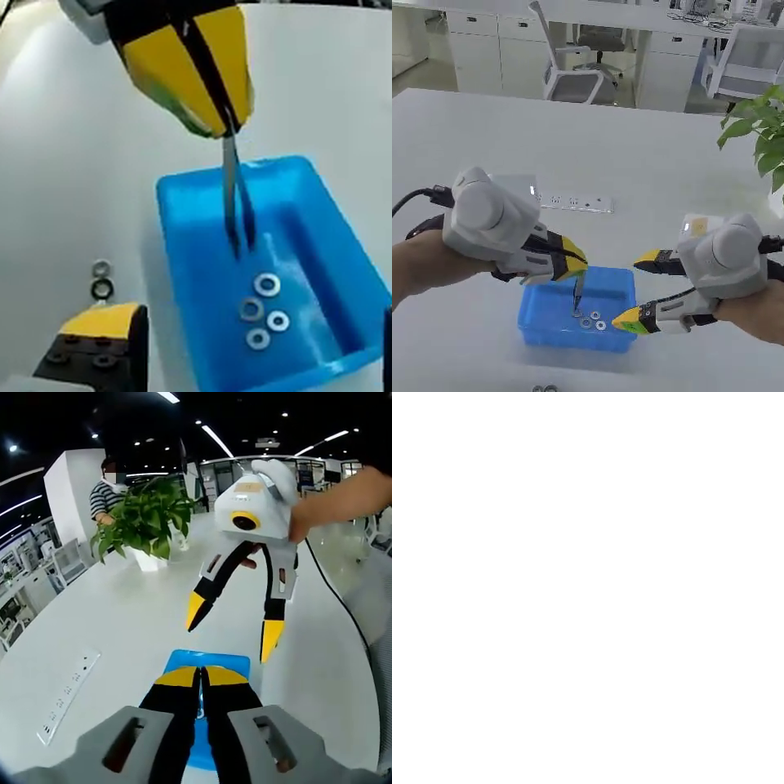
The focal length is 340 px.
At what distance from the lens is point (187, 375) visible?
0.206 m

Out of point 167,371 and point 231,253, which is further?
point 231,253

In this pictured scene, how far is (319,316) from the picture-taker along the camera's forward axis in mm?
223

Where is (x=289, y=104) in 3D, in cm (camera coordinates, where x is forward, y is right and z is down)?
(41.0, 11.6, -11.6)

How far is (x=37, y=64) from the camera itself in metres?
0.532

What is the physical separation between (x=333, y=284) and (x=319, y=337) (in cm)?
4.3

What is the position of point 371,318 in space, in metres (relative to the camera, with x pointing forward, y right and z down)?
(0.191, 0.108, 0.083)

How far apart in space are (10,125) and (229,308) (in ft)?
1.191

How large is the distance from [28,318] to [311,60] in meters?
0.521

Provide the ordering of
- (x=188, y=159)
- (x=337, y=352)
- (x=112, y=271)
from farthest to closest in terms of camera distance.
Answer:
(x=188, y=159) → (x=112, y=271) → (x=337, y=352)

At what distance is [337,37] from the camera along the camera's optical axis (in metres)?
0.575

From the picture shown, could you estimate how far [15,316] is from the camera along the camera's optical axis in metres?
0.234

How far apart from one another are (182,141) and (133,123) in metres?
0.069

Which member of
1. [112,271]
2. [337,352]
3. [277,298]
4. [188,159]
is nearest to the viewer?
[337,352]

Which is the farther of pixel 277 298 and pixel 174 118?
pixel 174 118

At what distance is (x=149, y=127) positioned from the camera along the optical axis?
0.387m

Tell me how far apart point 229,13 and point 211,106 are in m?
0.040

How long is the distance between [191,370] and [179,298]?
56 millimetres

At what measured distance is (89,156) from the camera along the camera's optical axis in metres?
0.356

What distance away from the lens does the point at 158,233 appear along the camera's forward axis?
286 mm

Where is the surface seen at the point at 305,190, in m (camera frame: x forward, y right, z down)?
(0.266, 0.087, -0.004)

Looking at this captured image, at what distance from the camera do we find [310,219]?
0.262 meters

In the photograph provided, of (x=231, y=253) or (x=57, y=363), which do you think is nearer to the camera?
(x=57, y=363)
